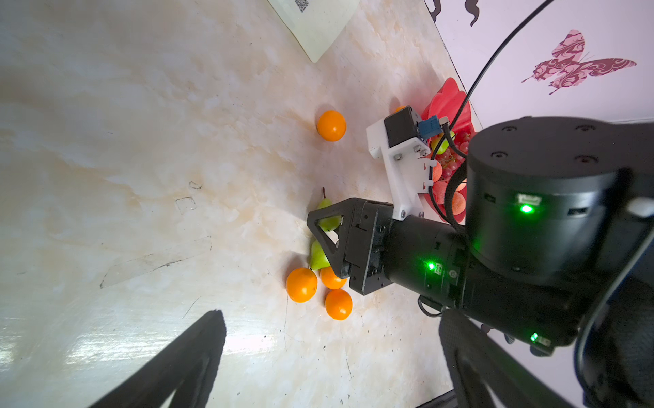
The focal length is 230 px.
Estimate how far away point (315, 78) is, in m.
0.27
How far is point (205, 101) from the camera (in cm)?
18.9
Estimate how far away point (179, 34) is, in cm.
17.6
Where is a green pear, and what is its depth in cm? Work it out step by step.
Pixel: (318, 262)
Edges: (312, 243), (320, 268)
Size in the image = √((320 − 312)² + (268 − 243)²) = 26 px
True size ≈ 2.8 cm
Distance from the camera = focal length × true size / size in the image = 230 × 2.8 / 26 = 24.8 cm
